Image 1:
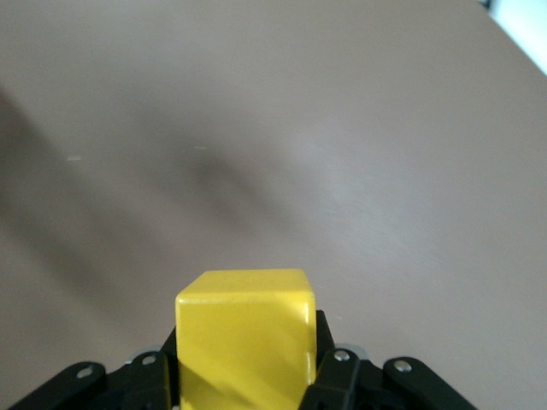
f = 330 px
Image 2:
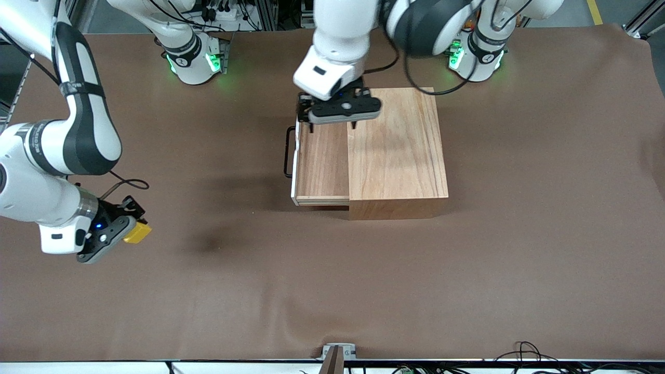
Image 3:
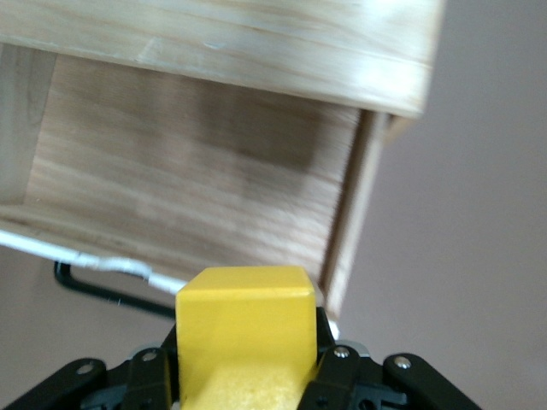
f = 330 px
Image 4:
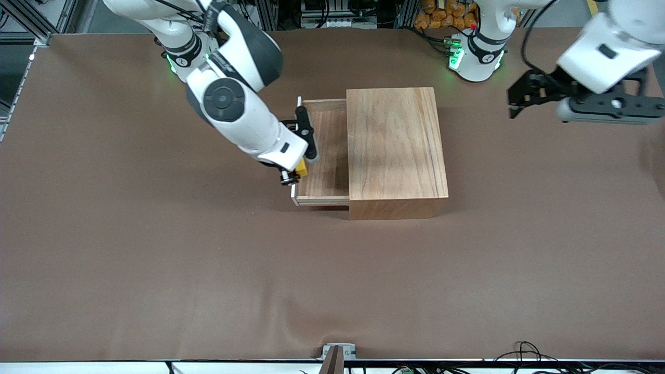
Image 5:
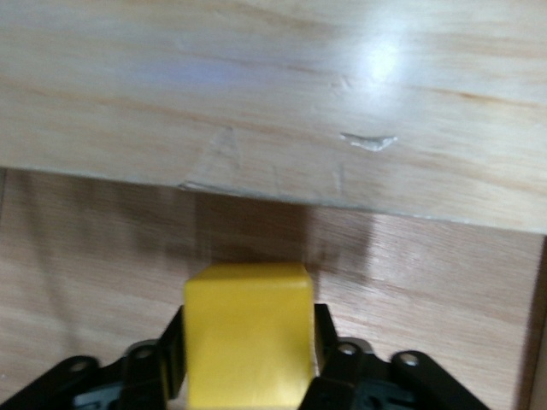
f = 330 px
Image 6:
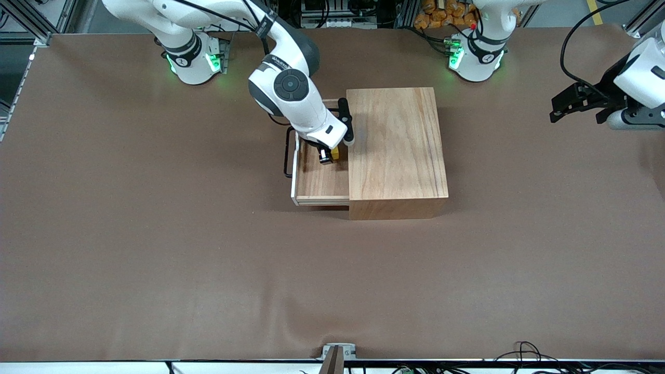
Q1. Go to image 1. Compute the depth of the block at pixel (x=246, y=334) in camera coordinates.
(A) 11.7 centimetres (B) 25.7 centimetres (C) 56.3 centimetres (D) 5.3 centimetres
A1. (A) 11.7 centimetres

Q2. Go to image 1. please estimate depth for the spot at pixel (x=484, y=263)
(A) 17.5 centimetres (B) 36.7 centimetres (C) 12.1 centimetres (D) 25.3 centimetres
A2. (B) 36.7 centimetres

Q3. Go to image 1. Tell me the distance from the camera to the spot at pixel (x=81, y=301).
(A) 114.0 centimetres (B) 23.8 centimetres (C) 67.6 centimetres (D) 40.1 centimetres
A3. (D) 40.1 centimetres

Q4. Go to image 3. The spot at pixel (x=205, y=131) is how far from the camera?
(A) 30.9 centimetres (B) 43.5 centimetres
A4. (A) 30.9 centimetres

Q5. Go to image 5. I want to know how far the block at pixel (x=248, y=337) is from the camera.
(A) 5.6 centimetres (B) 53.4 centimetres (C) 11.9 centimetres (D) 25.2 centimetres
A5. (C) 11.9 centimetres

